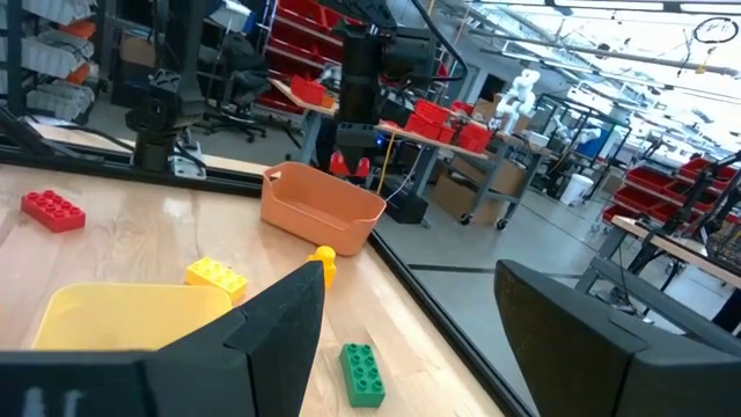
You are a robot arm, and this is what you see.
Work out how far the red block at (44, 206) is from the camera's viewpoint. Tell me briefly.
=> 0.427 m or so.
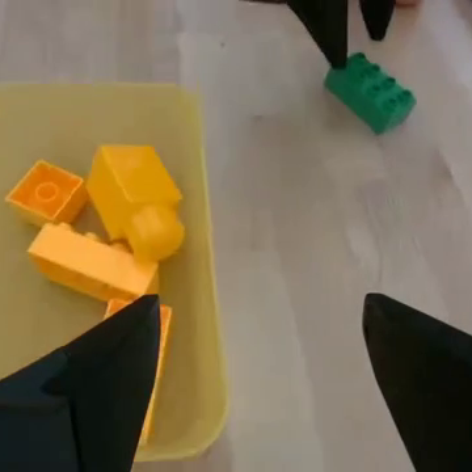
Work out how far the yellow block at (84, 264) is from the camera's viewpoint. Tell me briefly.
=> 0.205 m or so.
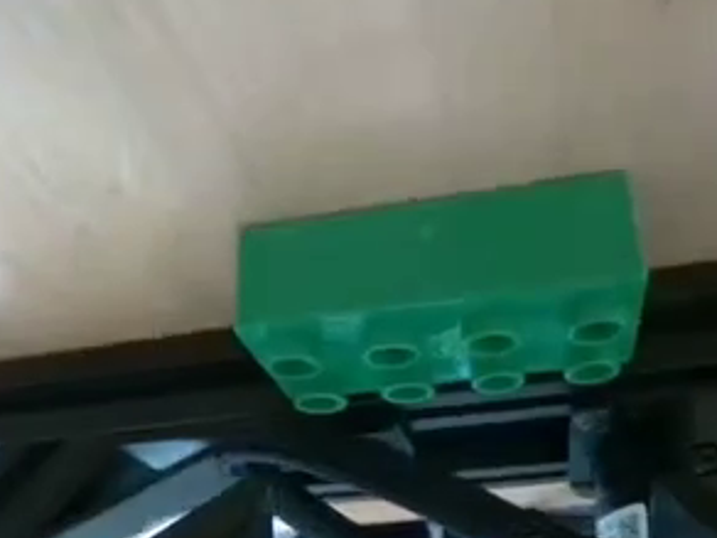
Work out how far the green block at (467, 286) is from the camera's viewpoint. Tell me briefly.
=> 0.118 m or so.
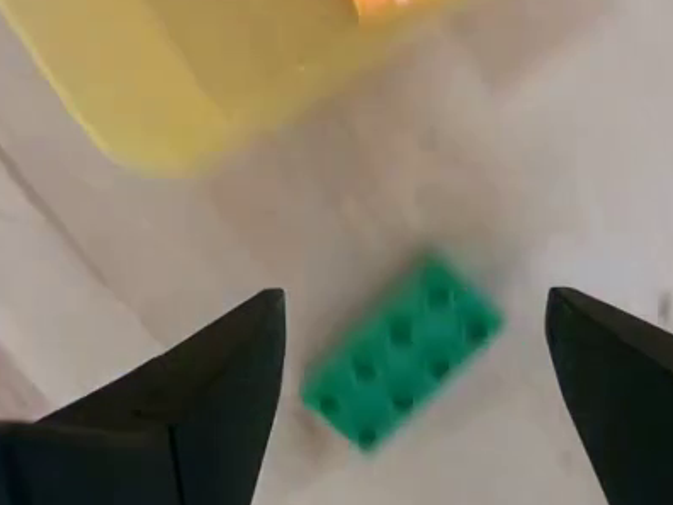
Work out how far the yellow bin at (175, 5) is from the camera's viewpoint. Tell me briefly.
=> 0.155 m or so.
